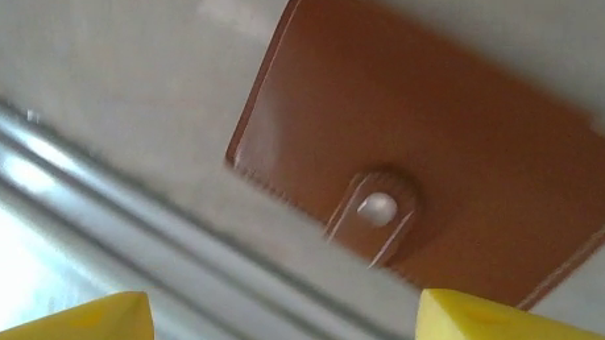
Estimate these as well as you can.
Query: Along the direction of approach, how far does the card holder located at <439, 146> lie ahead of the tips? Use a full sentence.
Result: Measured along the approach axis, the fingertips are short of the card holder located at <439, 146> by 2.5 in.
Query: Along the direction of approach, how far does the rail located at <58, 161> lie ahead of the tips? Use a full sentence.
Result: Measured along the approach axis, the fingertips are short of the rail located at <58, 161> by 5.6 in.
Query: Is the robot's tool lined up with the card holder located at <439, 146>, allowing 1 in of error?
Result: nope
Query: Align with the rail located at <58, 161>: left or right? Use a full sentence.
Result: The rail located at <58, 161> is positioned to the gripper's left.
